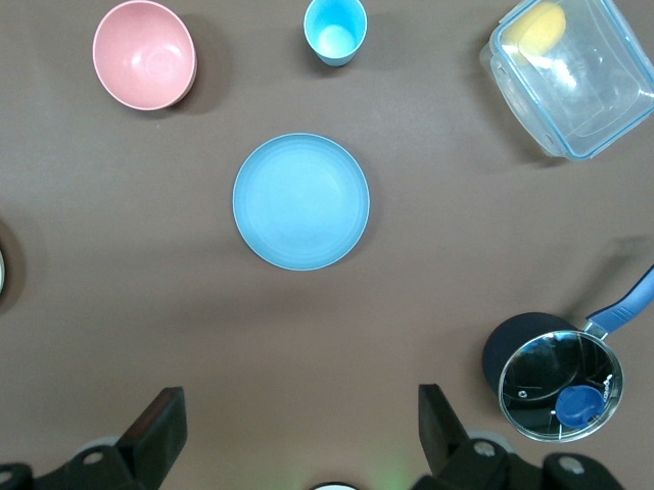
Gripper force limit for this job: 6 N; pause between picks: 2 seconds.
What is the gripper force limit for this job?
6 N
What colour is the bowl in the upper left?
Pink
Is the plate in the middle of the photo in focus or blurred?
The plate is in focus, with a clear, sharp edge.
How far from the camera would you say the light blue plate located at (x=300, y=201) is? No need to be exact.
The light blue plate located at (x=300, y=201) sits about 59 centimetres away.
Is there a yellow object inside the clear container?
Yes, a yellow object can be seen inside the clear container.
